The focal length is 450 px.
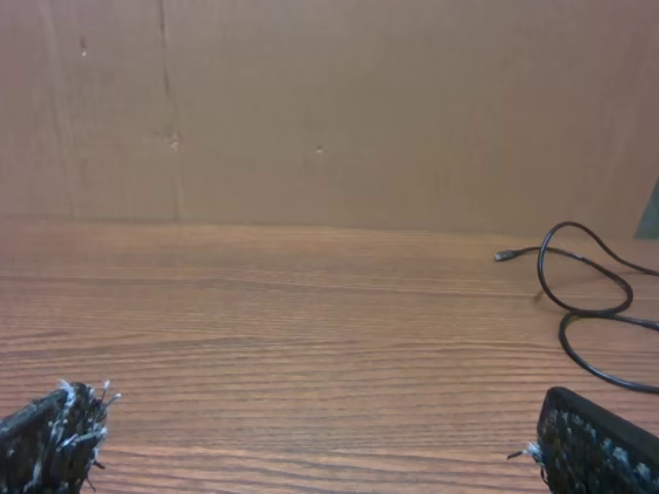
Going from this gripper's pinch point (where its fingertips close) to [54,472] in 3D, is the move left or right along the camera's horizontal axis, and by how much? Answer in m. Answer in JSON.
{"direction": "left", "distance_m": 0.047}

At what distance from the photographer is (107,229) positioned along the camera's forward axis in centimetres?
59.9

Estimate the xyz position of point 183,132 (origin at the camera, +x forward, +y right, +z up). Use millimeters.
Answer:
(584, -194, 151)

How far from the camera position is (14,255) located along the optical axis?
1.716ft

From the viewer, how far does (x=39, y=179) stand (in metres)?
0.60

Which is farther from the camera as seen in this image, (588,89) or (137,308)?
(588,89)

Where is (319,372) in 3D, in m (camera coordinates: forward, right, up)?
(0.372, -0.009, -0.105)

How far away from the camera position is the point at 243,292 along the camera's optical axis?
477 mm

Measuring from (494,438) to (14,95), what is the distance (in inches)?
26.01

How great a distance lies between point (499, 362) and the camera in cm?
39.3

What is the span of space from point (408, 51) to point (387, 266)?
10.50 inches

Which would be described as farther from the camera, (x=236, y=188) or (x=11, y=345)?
(x=236, y=188)

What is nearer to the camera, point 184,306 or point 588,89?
point 184,306

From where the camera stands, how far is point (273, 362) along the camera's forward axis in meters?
0.38

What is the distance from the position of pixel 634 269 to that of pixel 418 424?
419 mm

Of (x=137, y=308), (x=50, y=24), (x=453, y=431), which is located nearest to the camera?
(x=453, y=431)

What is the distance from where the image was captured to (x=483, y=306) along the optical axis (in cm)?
47.5

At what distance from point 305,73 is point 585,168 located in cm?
40.4

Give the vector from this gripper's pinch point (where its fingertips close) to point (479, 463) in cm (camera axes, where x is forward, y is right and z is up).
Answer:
(20.5, 10.2, -11.1)

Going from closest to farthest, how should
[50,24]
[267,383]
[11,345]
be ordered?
[267,383], [11,345], [50,24]

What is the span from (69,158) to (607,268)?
2.373 feet

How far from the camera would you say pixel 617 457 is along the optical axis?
0.235 feet

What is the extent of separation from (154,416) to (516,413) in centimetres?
27.1

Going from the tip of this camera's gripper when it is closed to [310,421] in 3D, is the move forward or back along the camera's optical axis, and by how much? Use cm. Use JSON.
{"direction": "forward", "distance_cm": 22.8}

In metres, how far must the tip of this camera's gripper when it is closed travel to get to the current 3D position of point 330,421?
0.25

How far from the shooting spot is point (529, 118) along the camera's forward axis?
58.7 cm

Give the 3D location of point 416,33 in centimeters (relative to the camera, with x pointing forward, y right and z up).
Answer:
(53.9, 10.6, 25.9)
